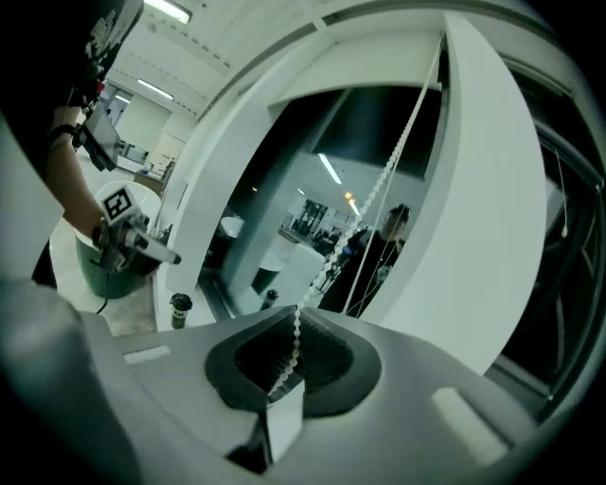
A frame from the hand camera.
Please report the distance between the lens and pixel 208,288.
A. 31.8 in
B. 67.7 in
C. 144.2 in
A.
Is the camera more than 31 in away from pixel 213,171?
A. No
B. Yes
A.
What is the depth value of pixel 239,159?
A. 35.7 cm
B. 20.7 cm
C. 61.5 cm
C.
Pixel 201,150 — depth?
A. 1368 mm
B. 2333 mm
A.
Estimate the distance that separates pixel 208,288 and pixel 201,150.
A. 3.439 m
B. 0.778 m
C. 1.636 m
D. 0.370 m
C.
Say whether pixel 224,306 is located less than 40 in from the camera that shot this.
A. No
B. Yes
B.
